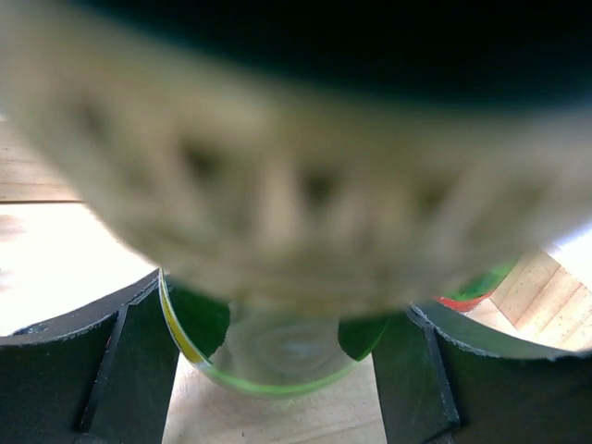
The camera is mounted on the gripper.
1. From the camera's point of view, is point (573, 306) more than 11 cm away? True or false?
True.
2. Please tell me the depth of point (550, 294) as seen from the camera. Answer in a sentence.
The z-distance from the camera to point (550, 294) is 21.0 cm.
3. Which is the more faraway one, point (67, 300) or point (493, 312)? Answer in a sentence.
Checking point (67, 300) against point (493, 312), the farther from the camera turns out to be point (493, 312).
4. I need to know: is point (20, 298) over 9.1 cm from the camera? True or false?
True.
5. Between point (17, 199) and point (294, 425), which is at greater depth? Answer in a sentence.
Comparing how far point (17, 199) and point (294, 425) are from the camera, the farther is point (17, 199).
